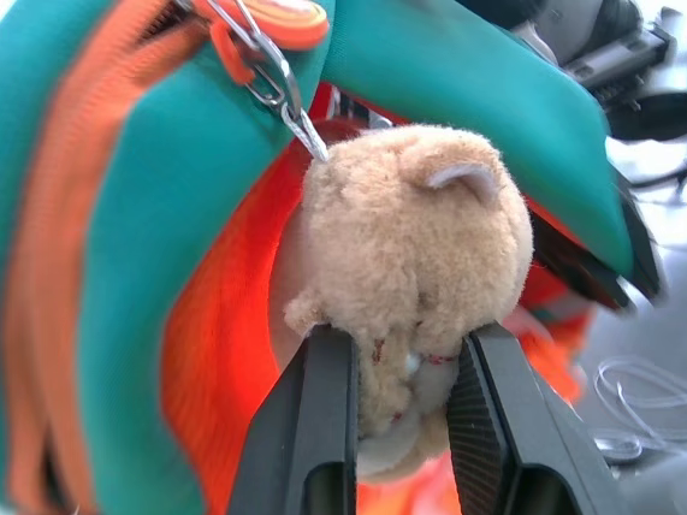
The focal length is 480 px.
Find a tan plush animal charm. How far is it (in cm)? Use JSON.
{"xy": [415, 260], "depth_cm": 7.9}
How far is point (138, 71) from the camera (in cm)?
8.2
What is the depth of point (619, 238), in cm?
13.8
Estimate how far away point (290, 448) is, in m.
0.064
